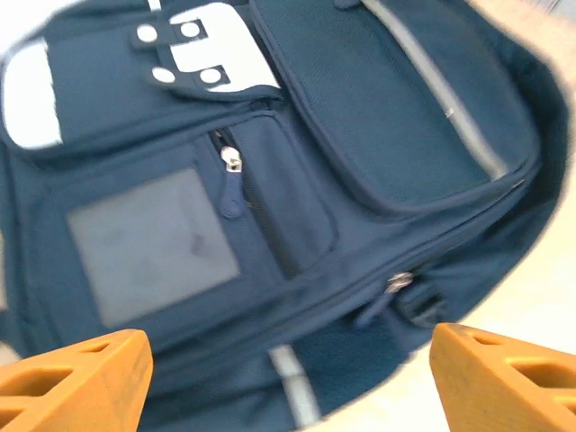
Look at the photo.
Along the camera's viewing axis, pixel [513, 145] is 21.4 cm out.
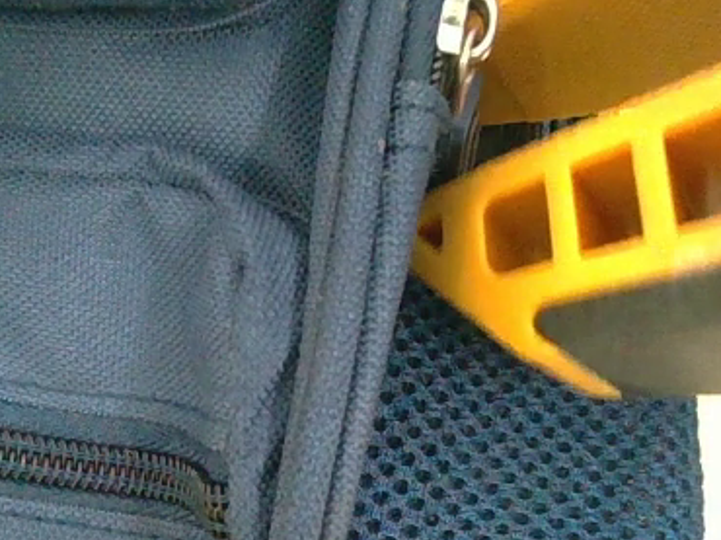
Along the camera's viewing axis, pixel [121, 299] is 11.0 cm out.
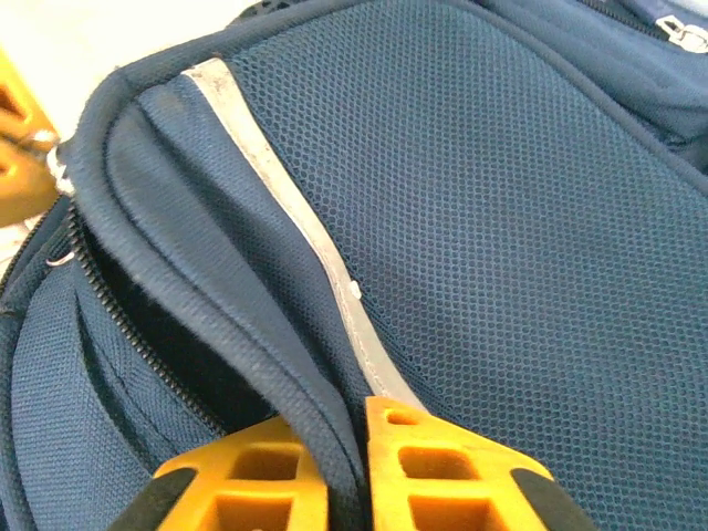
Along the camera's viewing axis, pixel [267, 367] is 6.1 cm out.
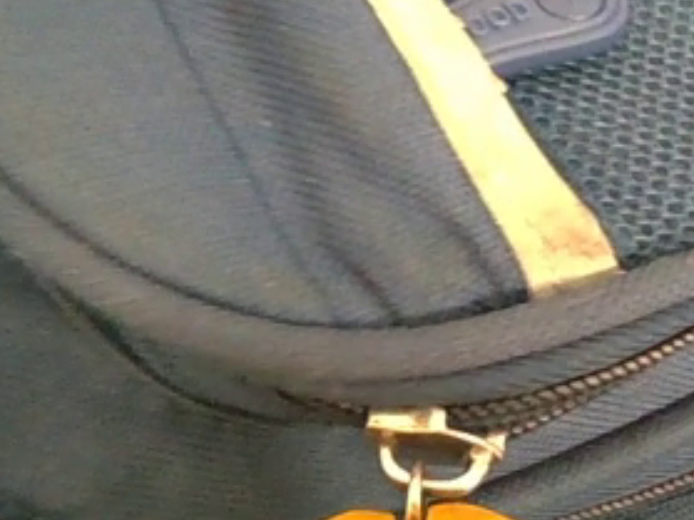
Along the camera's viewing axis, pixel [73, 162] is 9.5 cm out.
